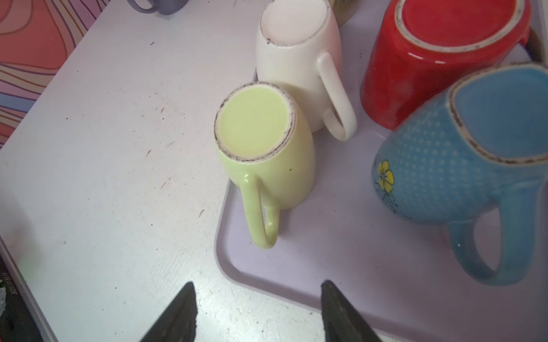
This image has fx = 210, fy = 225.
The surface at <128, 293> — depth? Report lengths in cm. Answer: 23.1 cm.
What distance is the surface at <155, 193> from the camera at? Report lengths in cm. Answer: 26.2 cm.
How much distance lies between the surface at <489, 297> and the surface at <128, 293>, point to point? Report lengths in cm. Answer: 33.7 cm.
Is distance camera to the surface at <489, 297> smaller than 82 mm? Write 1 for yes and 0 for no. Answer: 0
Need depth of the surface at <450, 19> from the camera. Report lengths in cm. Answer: 15.4 cm.
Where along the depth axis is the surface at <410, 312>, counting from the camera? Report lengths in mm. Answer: 180 mm.
